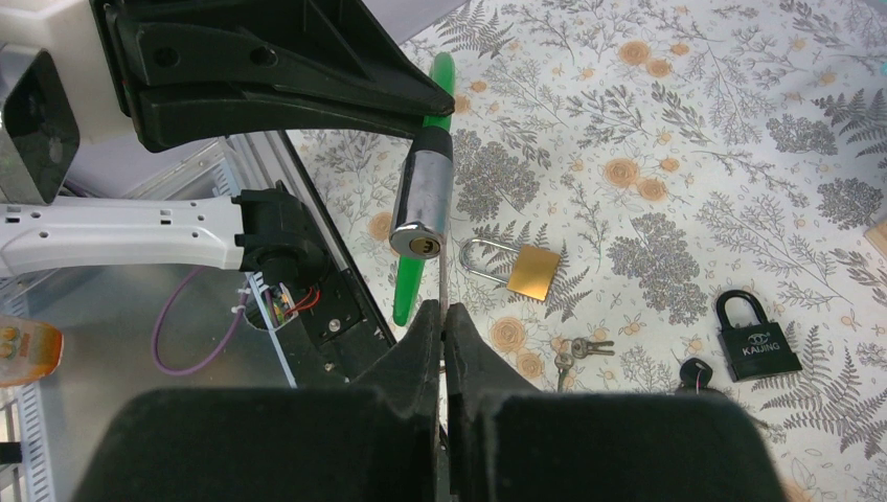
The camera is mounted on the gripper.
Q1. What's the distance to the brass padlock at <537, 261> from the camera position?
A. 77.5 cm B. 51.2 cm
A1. B

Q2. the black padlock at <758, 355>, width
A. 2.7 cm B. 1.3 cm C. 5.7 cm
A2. C

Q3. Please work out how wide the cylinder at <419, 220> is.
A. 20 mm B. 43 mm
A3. A

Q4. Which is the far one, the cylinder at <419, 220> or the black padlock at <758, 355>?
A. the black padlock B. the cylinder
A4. A

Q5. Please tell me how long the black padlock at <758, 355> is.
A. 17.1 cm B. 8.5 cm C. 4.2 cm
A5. B

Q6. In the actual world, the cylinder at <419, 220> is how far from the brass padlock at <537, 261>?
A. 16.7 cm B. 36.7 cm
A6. B

